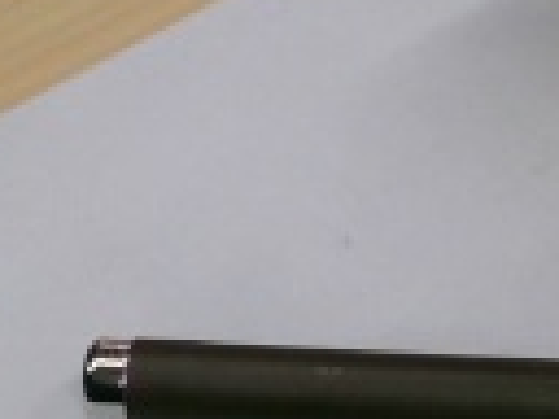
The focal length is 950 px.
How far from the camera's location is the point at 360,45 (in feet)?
0.96

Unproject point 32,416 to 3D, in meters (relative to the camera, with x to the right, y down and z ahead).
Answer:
(-0.056, 0.047, 0.210)

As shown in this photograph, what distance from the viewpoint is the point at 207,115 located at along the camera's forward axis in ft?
0.91

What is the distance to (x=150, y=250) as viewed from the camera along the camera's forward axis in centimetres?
24.2

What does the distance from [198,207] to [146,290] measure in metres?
0.03

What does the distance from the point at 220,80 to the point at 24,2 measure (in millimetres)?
126

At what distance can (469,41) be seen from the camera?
11.36 inches

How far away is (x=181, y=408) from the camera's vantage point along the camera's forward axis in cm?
19.5

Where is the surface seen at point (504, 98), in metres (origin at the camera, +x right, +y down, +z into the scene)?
(0.061, -0.031, 0.270)

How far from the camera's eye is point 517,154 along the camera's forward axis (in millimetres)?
255

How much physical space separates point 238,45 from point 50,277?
102 mm

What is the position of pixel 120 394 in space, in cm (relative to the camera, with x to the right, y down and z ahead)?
(-3.4, 3.8, 19.5)

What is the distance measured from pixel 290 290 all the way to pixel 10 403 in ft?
0.23

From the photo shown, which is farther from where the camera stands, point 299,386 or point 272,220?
point 272,220

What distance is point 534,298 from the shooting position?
222mm

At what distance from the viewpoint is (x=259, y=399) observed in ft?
0.64

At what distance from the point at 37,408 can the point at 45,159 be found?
0.277 feet

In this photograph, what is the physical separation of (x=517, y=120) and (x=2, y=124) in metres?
0.15

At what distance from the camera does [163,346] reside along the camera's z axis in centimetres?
19.8

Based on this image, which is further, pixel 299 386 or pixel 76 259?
pixel 76 259
